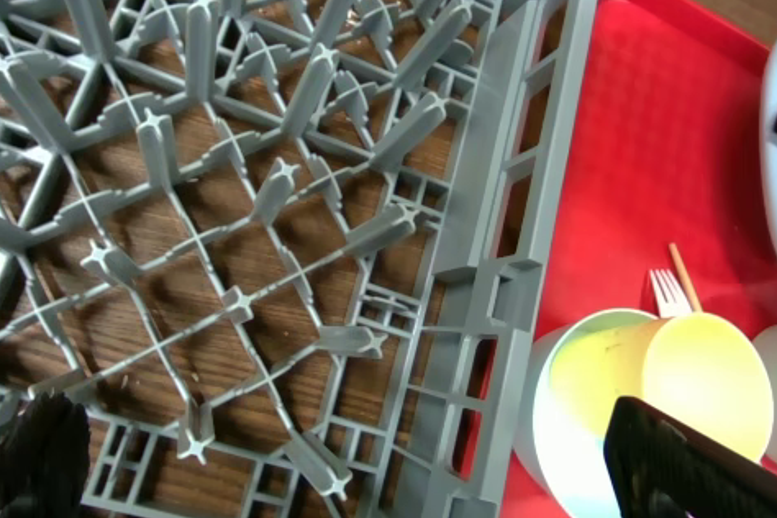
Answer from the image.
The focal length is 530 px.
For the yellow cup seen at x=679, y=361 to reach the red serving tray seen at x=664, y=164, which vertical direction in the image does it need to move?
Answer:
up
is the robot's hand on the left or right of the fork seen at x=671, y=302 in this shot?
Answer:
left
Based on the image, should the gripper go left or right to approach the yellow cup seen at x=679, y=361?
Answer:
right
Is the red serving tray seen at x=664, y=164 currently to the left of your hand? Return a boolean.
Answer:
false
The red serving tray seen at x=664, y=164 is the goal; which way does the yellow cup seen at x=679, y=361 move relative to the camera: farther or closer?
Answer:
farther
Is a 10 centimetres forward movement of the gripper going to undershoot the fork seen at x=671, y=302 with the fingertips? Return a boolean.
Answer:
true
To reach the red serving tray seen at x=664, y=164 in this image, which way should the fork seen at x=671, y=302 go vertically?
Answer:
up
